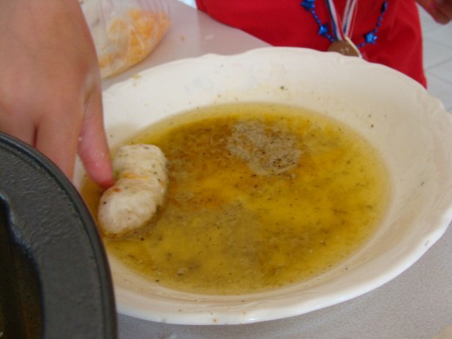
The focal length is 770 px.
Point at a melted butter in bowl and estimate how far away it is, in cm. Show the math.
Pixel: (254, 200)
Opposite edges: (105, 239), (387, 171)
Size in the image = √((387 - 105)² + (239 - 171)²) = 290 px
Real size ≈ 16.5 cm
Distance from the camera = focal length · real size / size in the image = 770 · 16.5 / 290 = 43.8 cm
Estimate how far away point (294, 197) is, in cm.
44.0
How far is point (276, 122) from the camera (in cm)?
50.8
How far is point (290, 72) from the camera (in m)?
0.514
